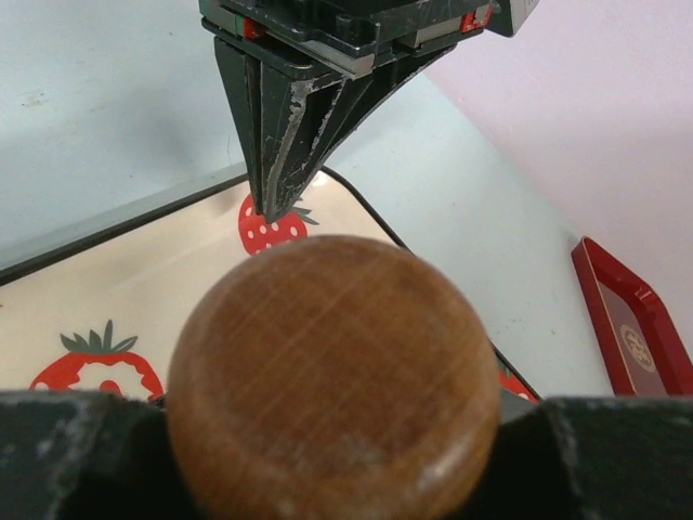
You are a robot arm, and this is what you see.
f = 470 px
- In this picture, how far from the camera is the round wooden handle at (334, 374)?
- 6.2 cm
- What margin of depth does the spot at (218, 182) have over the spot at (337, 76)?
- 9.8 cm
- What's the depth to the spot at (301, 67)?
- 16.0 cm
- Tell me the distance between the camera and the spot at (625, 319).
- 53.5 cm
